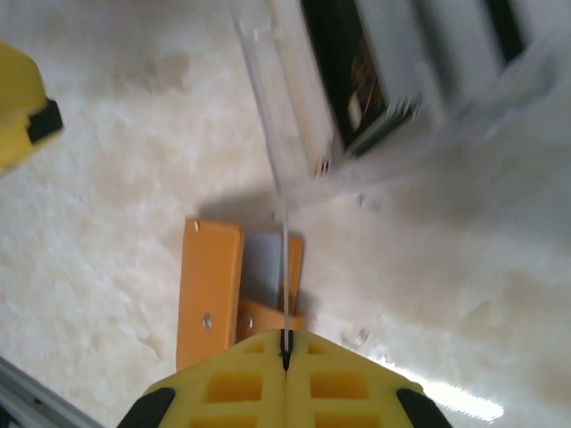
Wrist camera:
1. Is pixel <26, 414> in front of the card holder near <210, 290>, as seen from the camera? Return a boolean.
False
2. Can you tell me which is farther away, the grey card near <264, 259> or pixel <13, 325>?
Pixel <13, 325>.
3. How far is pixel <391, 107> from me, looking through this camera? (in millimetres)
Around 116 millimetres.
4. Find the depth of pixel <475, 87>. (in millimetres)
Around 108 millimetres.
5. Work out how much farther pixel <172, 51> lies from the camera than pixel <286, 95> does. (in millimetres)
Around 38 millimetres.
